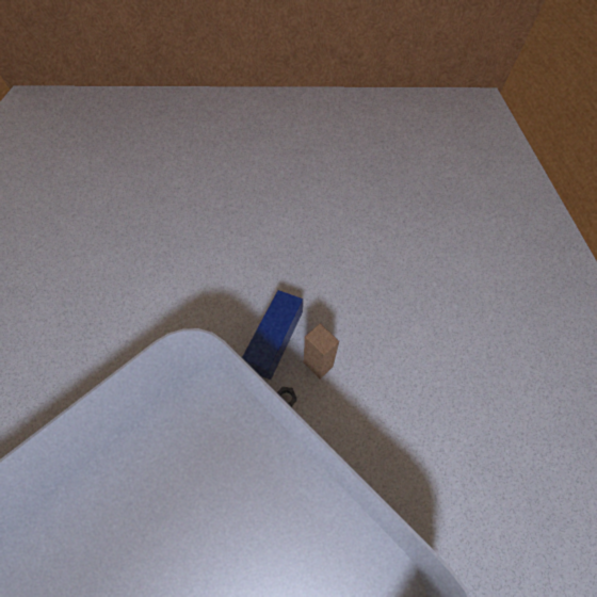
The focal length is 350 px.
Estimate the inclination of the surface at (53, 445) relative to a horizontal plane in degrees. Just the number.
90
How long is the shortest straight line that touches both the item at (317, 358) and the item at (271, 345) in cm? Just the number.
2.5
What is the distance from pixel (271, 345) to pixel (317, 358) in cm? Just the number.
5.1
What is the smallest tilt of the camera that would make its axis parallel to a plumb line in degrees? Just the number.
32
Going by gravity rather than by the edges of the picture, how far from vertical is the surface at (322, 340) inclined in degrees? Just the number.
90
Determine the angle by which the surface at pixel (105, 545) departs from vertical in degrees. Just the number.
90
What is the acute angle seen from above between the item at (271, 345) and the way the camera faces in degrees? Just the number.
22
